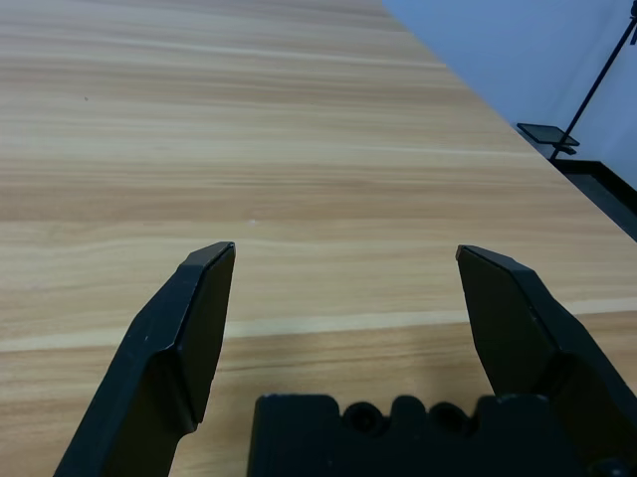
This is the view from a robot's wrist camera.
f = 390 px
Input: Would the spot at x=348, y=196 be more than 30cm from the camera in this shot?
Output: No
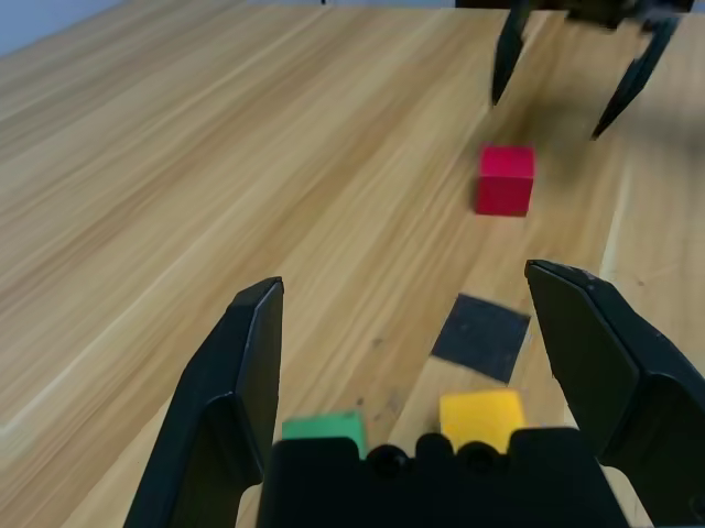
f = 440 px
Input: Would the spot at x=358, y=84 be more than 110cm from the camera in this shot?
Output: No
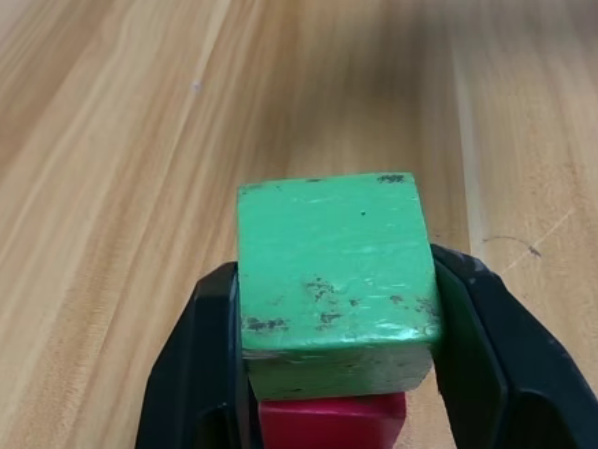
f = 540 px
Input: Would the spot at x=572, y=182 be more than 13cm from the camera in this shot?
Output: Yes
